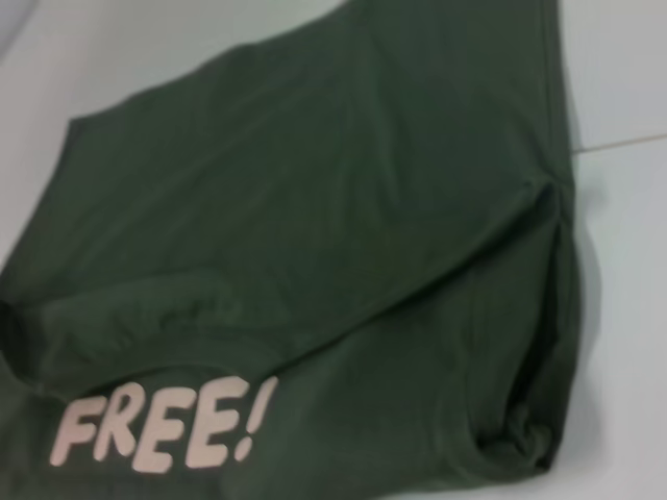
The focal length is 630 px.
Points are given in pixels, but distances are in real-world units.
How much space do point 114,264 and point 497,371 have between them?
0.351m

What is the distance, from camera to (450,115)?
431 mm

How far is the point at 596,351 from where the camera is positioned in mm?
294

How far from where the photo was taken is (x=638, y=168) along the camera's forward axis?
13.27 inches

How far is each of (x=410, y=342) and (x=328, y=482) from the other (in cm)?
8.3

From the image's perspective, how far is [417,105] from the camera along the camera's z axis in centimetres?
45.3

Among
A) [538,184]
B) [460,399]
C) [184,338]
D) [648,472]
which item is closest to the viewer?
[648,472]

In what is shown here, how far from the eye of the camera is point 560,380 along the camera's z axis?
293mm

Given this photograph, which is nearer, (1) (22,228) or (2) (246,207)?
(2) (246,207)

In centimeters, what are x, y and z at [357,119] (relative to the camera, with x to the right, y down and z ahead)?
(1.4, -10.1, 47.7)

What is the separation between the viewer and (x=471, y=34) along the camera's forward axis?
46.8 centimetres

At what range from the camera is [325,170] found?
1.517ft

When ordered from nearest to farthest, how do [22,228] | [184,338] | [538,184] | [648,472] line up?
[648,472], [538,184], [184,338], [22,228]

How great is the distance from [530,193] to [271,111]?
0.875ft

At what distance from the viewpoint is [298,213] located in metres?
0.450

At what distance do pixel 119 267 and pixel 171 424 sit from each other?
176 millimetres

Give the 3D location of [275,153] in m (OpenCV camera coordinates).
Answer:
(-0.051, -0.079, 0.505)

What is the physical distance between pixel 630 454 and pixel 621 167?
155 mm

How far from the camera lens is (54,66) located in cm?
86.1

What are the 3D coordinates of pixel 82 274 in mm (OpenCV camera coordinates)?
(-219, 19, 542)

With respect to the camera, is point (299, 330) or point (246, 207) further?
point (246, 207)

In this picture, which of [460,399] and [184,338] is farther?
[184,338]

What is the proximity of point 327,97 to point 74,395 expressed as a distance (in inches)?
11.66
